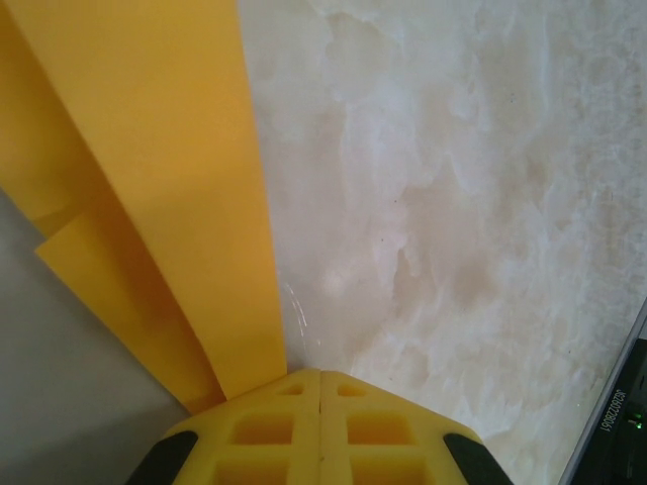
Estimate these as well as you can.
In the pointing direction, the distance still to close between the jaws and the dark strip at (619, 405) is 4.7 inches.
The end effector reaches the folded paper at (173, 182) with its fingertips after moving 0.8 inches to the left, 2.2 inches up and 0.6 inches back.
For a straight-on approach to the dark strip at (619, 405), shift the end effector 7.8 inches to the right and 5.4 inches down.
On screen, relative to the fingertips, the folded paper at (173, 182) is higher.
